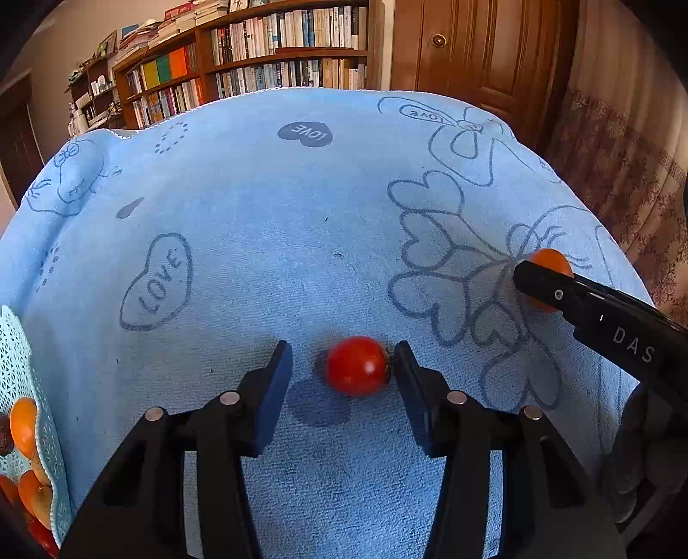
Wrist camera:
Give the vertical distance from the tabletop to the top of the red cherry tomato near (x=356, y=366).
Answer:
2.0 cm
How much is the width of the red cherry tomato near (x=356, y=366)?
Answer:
2.5 cm
